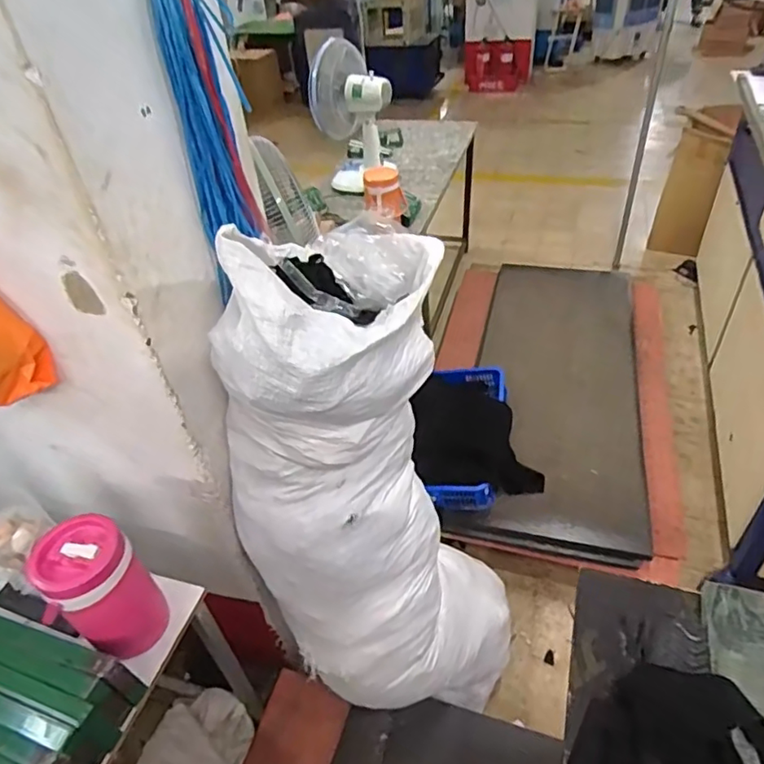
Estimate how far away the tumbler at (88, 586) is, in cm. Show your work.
Endpoints: (49, 529), (156, 643)
Physical size ≈ 26.6 cm
Apparent size = √((156 - 49)² + (643 - 529)²) = 156 px
Focal length ≈ 570 px
Distance = focal length · physical size / apparent size = 570 · 26.6 / 156 = 97.2 cm
